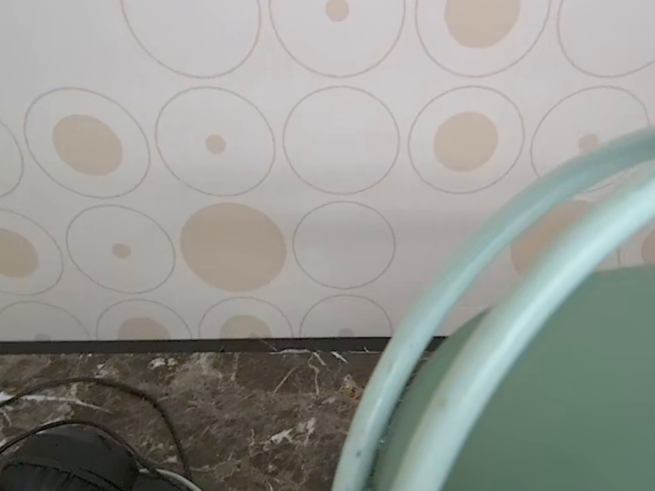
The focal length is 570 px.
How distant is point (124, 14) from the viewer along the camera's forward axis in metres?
0.446

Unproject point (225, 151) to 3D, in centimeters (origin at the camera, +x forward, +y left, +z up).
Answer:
(51.6, 8.9, 7.9)

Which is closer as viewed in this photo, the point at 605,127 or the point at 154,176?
the point at 605,127

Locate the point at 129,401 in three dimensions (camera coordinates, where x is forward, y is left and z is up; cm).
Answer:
(57.1, 18.8, -14.0)

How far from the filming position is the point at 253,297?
24.35 inches

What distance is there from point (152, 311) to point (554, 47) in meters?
0.469

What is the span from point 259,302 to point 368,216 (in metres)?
0.157

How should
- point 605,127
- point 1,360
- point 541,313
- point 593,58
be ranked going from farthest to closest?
point 1,360 > point 605,127 > point 593,58 > point 541,313

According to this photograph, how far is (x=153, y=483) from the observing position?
444mm

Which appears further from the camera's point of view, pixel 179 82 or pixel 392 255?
pixel 392 255

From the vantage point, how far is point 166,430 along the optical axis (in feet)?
1.788

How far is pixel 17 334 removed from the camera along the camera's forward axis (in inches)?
25.93

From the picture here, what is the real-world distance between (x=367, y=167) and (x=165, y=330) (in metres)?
0.293

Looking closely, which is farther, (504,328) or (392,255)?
(392,255)

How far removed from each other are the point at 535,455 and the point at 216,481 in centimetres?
48.0

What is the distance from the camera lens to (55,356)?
617mm

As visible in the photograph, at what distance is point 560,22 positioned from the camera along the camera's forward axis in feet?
1.398

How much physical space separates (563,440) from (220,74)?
446 mm

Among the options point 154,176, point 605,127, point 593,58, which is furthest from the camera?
point 154,176

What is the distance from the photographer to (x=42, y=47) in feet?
1.526

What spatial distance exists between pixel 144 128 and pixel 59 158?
86 millimetres

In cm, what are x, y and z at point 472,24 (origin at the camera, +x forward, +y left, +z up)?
(43.2, -11.5, 16.2)

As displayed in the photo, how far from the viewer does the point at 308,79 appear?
0.470 m
